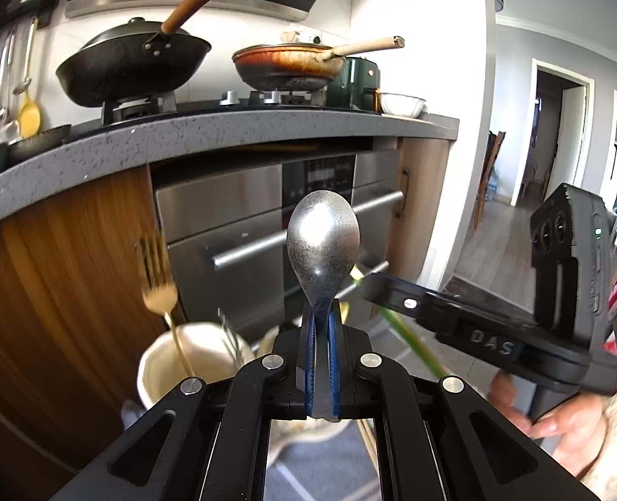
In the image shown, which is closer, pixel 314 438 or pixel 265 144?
pixel 314 438

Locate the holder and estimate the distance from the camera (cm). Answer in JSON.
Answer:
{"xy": [156, 376], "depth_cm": 14.6}

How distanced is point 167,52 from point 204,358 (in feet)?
1.523

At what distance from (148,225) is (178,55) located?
321 millimetres

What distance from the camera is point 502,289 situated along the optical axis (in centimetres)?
124.1

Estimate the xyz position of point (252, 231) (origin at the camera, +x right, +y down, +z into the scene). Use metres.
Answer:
(-0.089, -0.031, 0.416)

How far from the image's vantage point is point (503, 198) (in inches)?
108.17

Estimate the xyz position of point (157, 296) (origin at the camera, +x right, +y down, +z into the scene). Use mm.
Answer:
(-108, 34, 166)

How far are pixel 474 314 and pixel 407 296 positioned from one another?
5.2cm

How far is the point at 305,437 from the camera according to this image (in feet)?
0.713

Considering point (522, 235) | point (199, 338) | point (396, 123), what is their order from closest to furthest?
point (199, 338)
point (396, 123)
point (522, 235)

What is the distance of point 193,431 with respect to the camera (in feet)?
0.174

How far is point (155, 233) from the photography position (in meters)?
0.300

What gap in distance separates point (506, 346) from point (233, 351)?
0.162 m

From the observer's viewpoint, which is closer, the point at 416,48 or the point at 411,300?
the point at 411,300

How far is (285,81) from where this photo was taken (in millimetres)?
567

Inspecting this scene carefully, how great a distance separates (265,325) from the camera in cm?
53.0

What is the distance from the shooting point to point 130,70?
289mm
